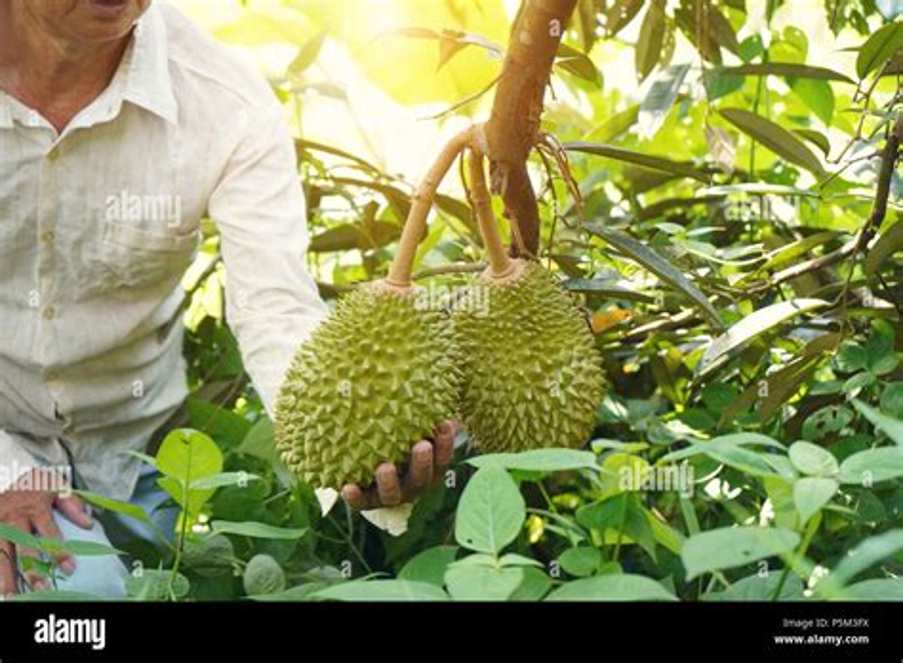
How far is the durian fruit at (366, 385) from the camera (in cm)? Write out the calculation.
Edge pixels: (366, 282), (366, 486)
Physical size ≈ 16.3 cm
Size in pixels = 486 − 282 = 204 px
Focal length ≈ 1430 px
Depth = focal length × physical size ÷ size in pixels = 1430 × 16.3 ÷ 204 = 114.3 cm
